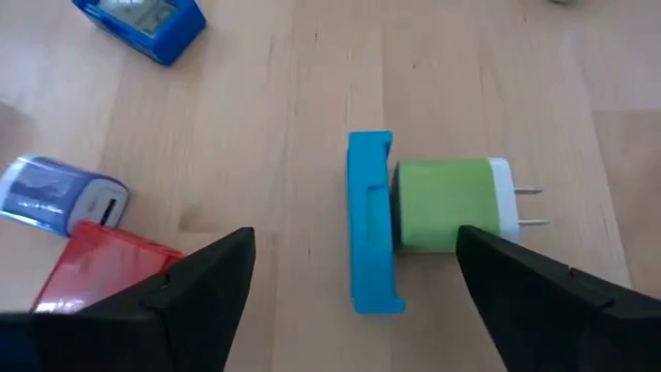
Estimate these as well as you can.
Along the tool axis, the light-green plug @ <414, 205> sits beyond the tool tip by 12 millimetres.
Seen from the wrist camera, the light-green plug @ <414, 205> is offset from the fingertips by 19 millimetres to the right.
